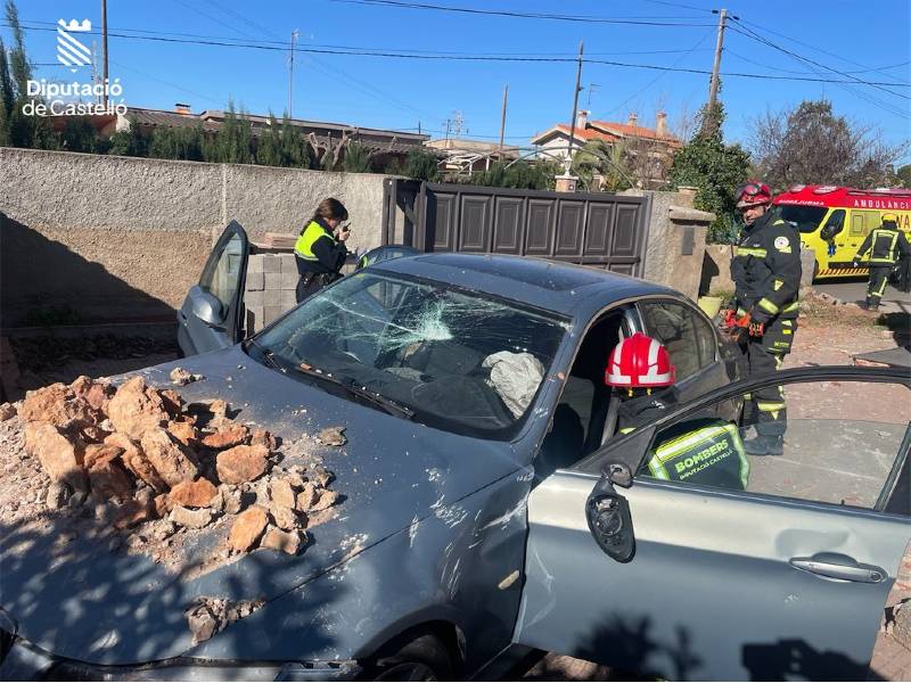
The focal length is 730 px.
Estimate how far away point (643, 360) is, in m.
3.12
